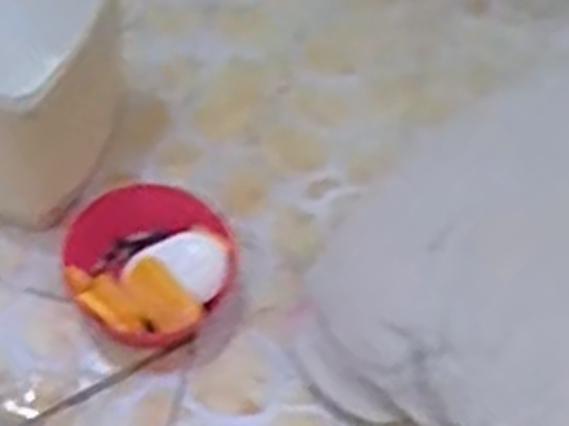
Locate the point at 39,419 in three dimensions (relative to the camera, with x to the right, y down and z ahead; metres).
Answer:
(-0.164, 0.138, 0.772)

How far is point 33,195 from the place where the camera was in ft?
2.823

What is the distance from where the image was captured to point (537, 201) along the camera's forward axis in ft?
2.474

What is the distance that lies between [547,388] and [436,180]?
0.146m

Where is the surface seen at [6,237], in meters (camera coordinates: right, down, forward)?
(-0.199, 0.018, 0.830)

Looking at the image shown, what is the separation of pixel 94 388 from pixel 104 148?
0.189 m

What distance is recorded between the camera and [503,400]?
0.724 metres

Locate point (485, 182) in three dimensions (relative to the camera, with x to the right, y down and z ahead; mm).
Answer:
(125, -19, 760)

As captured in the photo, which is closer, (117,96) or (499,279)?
(499,279)

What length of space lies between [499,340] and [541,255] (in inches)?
2.33

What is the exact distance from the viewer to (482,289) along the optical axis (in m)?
0.741

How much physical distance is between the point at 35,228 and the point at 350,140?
24.7 cm

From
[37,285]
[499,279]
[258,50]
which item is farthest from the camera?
[258,50]

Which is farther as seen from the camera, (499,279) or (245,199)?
(245,199)

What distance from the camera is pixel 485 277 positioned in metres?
0.743

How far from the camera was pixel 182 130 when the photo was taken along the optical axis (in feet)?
2.911

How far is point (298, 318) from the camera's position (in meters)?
0.793

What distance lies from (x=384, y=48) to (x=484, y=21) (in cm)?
8.1

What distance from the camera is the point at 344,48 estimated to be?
0.938 metres

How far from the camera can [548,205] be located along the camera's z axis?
0.753 meters

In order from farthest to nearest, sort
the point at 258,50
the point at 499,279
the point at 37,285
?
the point at 258,50 → the point at 37,285 → the point at 499,279

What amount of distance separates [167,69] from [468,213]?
0.943 feet
